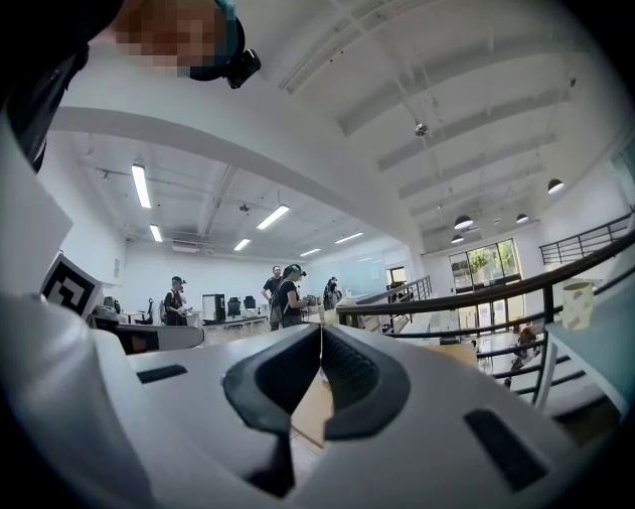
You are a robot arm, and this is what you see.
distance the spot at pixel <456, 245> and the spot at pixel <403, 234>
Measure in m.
3.345 meters.

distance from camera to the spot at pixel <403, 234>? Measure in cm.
342.6 centimeters.

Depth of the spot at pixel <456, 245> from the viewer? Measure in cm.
449.4 centimeters.

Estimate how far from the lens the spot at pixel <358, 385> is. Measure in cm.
6.5 centimeters.

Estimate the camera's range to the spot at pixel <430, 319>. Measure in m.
3.174 meters.

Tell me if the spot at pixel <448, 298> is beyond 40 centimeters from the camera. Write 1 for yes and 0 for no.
1

